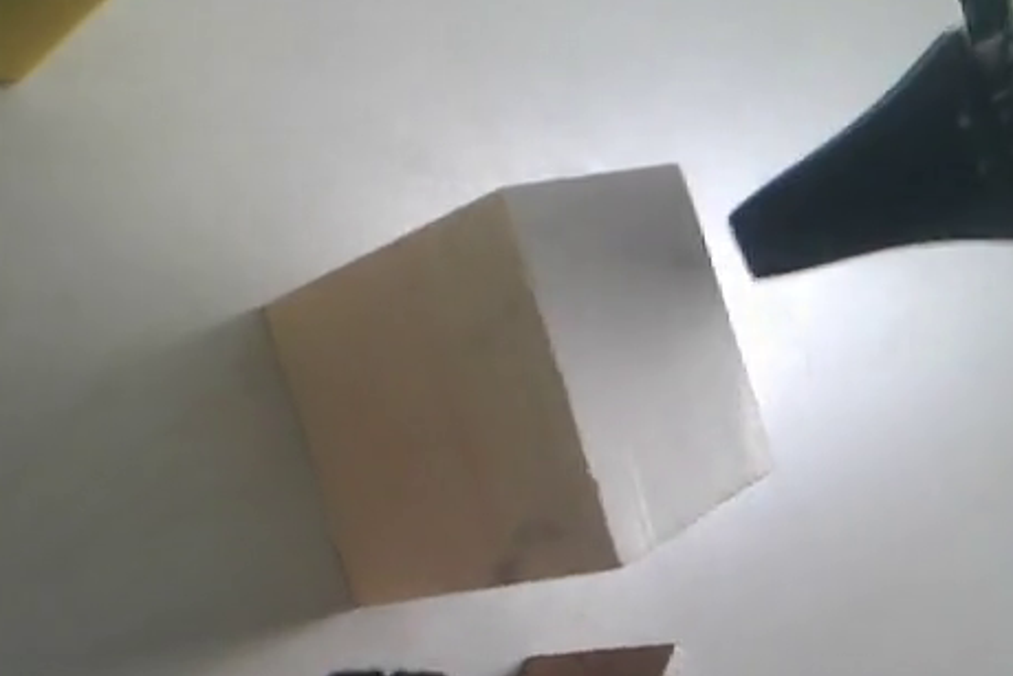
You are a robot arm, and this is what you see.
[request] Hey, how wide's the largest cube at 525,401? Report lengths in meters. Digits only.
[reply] 0.105
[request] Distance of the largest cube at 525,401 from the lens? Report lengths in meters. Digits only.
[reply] 0.219
